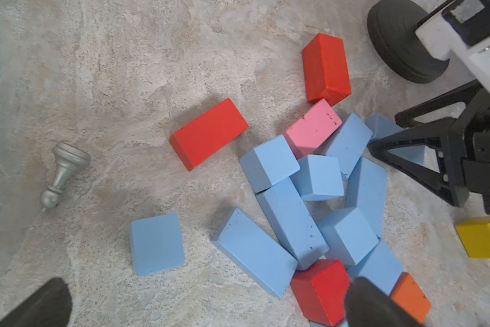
> If this photo were rotated 360 degrees, which side would the blue cube at (156, 238) be on, left or right?
left
> As the camera sees it, on which side, left or right, is the blue block at (248, 245) free to be touched without a sideways swipe also catching the blue cube at (156, 238)?
right
